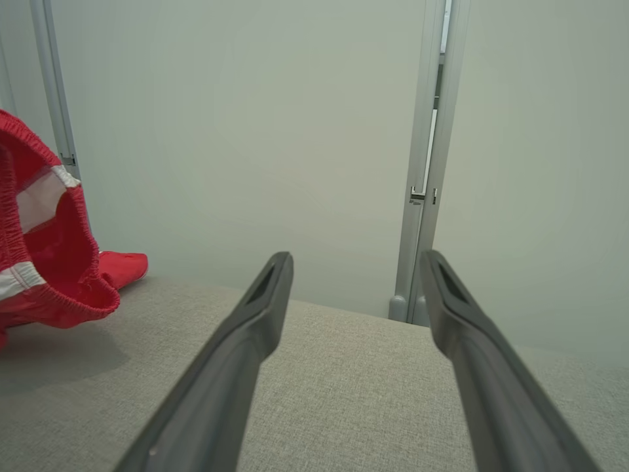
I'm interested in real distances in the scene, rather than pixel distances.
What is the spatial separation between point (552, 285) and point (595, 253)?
0.096 metres

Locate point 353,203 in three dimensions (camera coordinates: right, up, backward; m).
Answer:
(0.084, 0.068, -0.679)

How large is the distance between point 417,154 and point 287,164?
0.896 feet

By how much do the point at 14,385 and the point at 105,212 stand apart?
715 mm

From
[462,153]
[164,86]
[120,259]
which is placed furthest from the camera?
[164,86]

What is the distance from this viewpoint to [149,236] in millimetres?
896

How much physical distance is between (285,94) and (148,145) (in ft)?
1.234

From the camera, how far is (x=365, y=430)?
0.846ft

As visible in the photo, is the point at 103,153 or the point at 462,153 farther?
the point at 103,153

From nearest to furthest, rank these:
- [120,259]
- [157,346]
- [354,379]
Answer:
[354,379] → [157,346] → [120,259]

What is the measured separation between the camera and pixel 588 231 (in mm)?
538

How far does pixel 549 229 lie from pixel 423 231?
23.2cm

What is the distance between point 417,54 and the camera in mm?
554

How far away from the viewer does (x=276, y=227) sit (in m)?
0.758

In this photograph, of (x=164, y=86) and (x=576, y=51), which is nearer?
(x=576, y=51)

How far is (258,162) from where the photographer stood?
2.368ft

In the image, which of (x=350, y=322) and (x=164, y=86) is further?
(x=164, y=86)

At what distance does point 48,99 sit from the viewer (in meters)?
0.838

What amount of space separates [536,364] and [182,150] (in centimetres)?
78.8

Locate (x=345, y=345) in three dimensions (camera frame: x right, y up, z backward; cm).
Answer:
(3.6, -12.5, -36.5)

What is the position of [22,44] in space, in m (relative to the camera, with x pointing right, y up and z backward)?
(-0.682, 0.447, -0.775)

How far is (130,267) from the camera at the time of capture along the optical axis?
0.479 m

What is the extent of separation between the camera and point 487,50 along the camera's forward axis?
1.687ft
